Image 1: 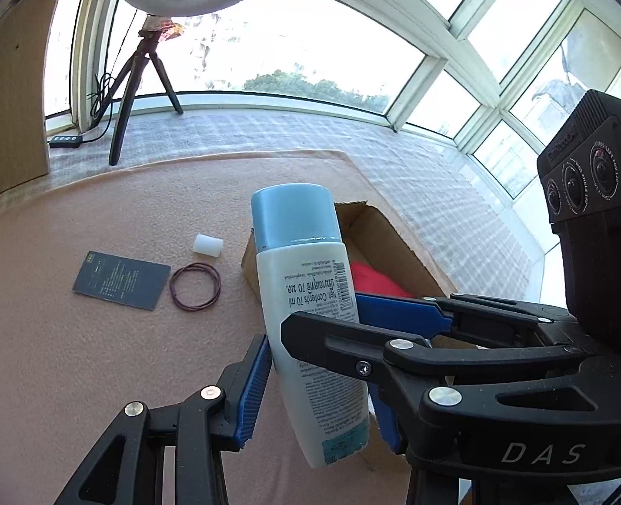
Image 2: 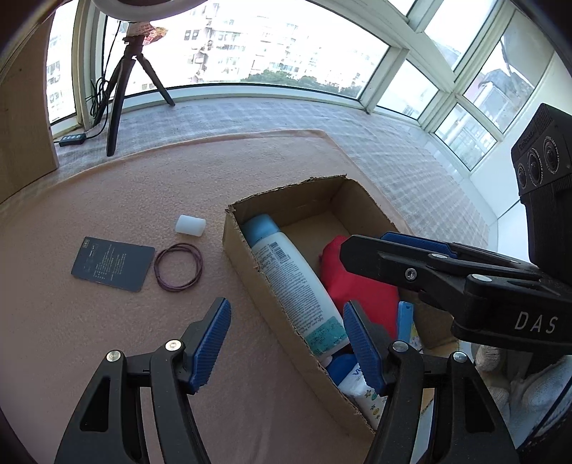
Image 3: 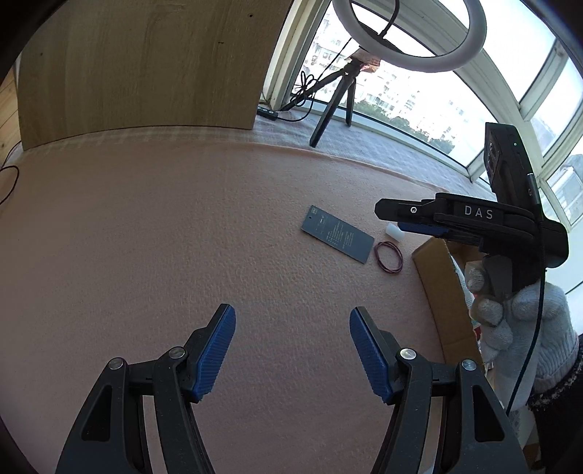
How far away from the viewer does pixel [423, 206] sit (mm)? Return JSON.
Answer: {"value_mm": 146}
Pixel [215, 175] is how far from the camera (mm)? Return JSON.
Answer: {"value_mm": 269}
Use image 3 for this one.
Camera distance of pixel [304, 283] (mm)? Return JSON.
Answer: {"value_mm": 230}
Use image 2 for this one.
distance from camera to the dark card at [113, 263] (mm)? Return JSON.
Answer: {"value_mm": 173}
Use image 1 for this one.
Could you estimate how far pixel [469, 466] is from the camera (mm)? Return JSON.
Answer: {"value_mm": 32}
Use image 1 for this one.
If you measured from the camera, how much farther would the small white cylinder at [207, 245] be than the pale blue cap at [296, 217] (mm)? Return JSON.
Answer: {"value_mm": 145}
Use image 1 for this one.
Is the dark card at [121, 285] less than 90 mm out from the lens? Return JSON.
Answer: {"value": false}
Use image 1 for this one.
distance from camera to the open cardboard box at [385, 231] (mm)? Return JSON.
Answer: {"value_mm": 320}
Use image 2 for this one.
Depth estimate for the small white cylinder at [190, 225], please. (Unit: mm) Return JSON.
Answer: {"value_mm": 216}
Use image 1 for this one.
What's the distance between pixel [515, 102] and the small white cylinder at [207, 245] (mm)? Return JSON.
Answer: {"value_mm": 1666}
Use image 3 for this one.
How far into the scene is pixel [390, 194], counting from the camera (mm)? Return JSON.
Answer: {"value_mm": 378}
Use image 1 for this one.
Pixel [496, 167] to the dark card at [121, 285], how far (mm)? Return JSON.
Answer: {"value_mm": 1683}
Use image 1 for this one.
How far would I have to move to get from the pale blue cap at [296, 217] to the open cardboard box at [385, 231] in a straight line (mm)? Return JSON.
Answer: {"value_mm": 225}
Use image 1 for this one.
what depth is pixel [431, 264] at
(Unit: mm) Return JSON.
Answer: {"value_mm": 416}
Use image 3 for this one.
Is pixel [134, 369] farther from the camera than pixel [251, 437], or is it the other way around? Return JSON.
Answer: {"value": "pixel [251, 437]"}
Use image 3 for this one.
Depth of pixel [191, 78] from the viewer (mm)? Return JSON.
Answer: {"value_mm": 248}
